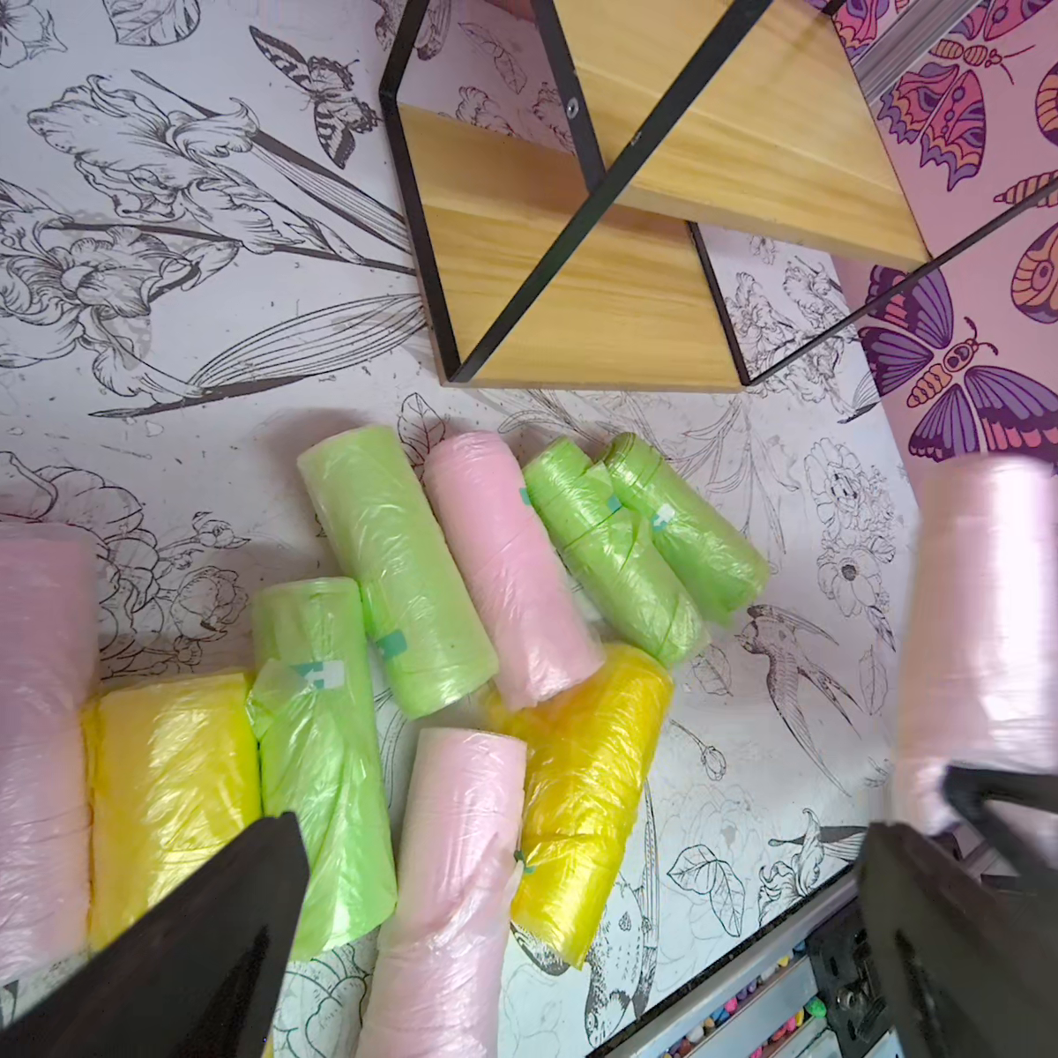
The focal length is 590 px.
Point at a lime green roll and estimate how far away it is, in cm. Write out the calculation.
Pixel: (599, 534)
Edge pixels: (540, 454), (690, 656)
Apparent size = sqrt((690 - 540)^2 + (656 - 454)^2) = 252 px
True size: about 14.5 cm
Depth = focal length * true size / apparent size = 590 * 14.5 / 252 = 33.9 cm
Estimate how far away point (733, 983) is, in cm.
35.9
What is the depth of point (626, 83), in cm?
26.3
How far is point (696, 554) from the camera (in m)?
0.393
